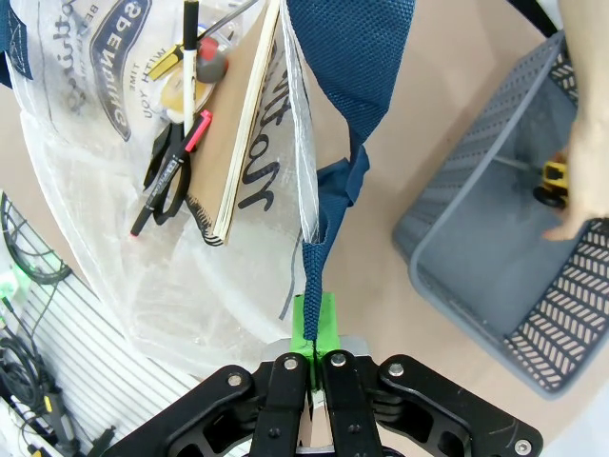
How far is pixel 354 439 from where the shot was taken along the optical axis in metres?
0.070

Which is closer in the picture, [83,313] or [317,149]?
[317,149]

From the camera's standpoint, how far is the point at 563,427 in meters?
0.304

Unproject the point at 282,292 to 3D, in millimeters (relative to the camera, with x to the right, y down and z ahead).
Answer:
(-18, 58, 370)

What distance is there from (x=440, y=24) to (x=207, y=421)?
0.421m

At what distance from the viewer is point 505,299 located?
32.4 centimetres

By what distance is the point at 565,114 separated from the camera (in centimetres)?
29.5

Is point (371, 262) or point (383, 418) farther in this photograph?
point (371, 262)

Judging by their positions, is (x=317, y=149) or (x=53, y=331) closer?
(x=317, y=149)

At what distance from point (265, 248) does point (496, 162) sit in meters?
0.265

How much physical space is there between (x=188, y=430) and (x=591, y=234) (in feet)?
1.389

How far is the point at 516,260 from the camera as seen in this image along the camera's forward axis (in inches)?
12.57

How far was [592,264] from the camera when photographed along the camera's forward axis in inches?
11.30

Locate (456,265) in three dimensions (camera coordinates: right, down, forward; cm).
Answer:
(16.3, 2.7, 33.4)

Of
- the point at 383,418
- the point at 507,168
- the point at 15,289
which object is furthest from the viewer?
the point at 15,289

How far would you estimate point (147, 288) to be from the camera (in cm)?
38.7

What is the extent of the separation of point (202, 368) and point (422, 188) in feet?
1.062

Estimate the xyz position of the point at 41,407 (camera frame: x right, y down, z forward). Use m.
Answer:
(-0.578, 0.379, 0.557)

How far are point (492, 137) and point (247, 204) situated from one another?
252 mm

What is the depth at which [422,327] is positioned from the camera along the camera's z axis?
1.133 feet

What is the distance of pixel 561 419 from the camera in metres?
0.304

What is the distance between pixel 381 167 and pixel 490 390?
284mm

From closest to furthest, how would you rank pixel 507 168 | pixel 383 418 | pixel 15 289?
pixel 383 418 → pixel 507 168 → pixel 15 289
